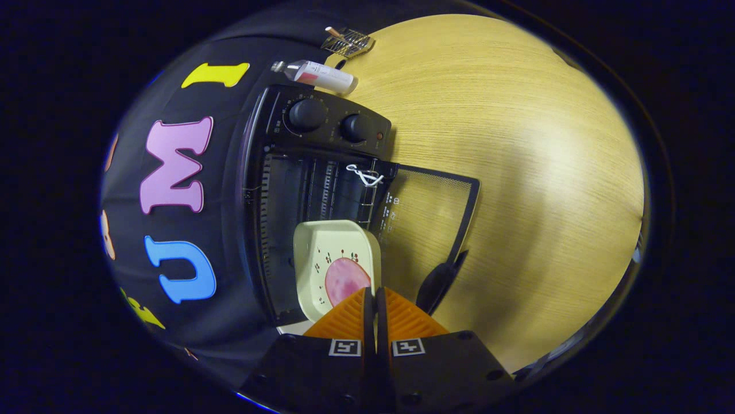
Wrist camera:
> The wooden table at (517, 143) is how far from the camera? A rough figure will do.
15 cm
> The spot at pixel (482, 242) vs the spot at pixel (417, 333): is the first one nearer the camera? (Y/N)
N
> What's the camera depth reading for the spot at pixel (265, 160)? A rough figure will do.
15 cm
> Give an estimate of the distance between the spot at pixel (482, 242) and the wooden table at (517, 143). A rough figure will do.
14 cm
> Estimate the distance that separates the spot at pixel (265, 160) and the spot at pixel (395, 164). A rough figure will do.
15 cm
> The spot at pixel (347, 171) is how far from the spot at pixel (464, 246)? A rough figure will do.
19 cm
> What's the distance to the spot at pixel (395, 164) from the camera position? A rough figure will do.
22 cm
> Depth reading at the spot at pixel (347, 171)? A rough figure will do.
24 cm
